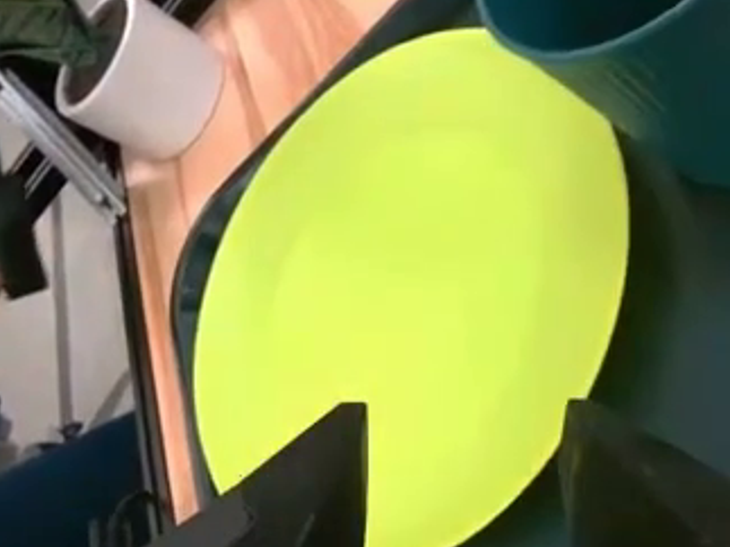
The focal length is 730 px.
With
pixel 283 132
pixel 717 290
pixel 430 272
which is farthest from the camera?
pixel 283 132

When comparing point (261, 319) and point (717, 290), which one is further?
point (261, 319)

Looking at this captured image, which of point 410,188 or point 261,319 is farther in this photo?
point 261,319

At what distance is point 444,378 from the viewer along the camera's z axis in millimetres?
303

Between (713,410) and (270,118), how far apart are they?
0.328 m

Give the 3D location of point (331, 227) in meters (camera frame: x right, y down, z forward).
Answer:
(-0.017, -0.024, 0.387)

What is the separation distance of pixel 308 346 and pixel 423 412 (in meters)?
0.085

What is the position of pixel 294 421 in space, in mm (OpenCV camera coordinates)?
(-33, 72, 352)

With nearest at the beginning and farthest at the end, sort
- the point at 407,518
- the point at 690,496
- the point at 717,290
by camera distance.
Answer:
the point at 690,496 → the point at 717,290 → the point at 407,518

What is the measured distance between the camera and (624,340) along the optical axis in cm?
25.6

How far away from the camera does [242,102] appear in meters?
0.499

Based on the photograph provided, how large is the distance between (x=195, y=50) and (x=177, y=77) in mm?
28

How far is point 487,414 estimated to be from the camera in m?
0.280

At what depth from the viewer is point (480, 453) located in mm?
272

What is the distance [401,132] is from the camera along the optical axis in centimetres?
36.7

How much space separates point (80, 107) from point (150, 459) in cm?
23.2

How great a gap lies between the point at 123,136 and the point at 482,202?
30.0 cm

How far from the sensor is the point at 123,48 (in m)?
0.474

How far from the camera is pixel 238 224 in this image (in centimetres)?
41.3

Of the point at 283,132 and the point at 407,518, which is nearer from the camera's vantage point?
the point at 407,518

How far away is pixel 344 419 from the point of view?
97 millimetres

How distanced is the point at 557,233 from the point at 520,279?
0.024 metres

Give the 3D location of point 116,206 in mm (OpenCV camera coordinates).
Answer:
(-188, -50, 564)
